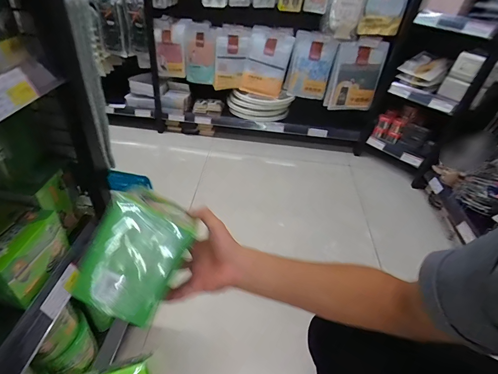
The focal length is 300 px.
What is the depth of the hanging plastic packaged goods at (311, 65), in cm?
145.2
